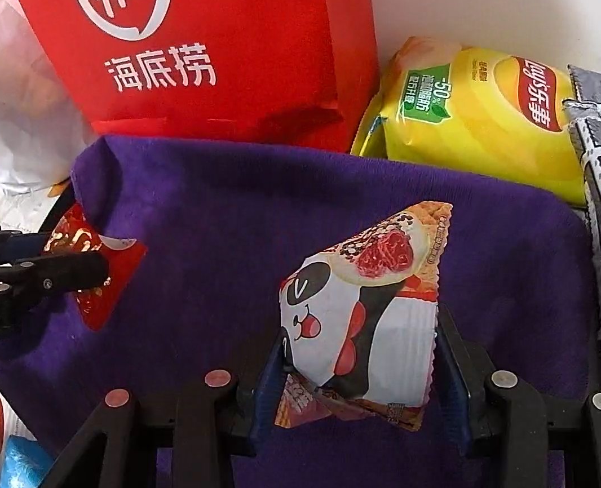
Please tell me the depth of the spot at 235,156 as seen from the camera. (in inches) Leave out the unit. 7.9
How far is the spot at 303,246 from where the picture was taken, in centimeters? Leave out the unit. 18.6
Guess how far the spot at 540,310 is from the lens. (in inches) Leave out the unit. 4.7
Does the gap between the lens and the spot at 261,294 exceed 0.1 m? Yes
